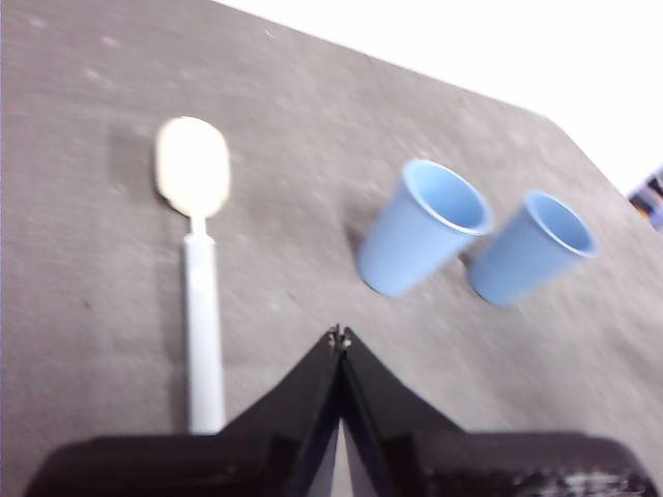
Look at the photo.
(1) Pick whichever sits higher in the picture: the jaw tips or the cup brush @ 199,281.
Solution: the cup brush @ 199,281
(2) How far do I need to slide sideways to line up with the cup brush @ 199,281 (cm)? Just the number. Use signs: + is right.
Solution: -9.8
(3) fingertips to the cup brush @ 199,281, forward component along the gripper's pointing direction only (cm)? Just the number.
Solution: 19.2
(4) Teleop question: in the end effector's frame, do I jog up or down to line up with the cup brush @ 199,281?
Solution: down
